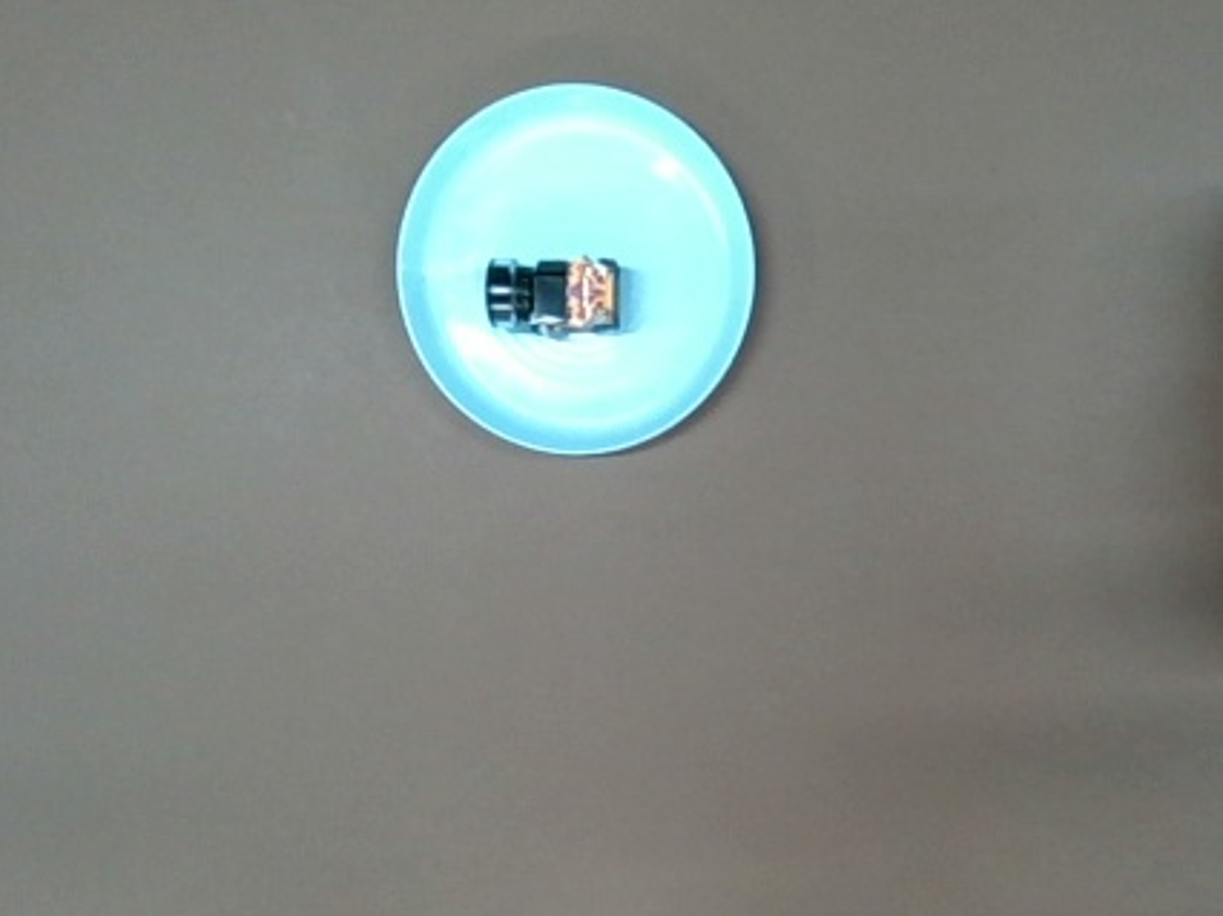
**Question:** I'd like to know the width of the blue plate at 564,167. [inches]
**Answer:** 7.3in

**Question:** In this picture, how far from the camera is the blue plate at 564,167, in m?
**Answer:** 0.576m

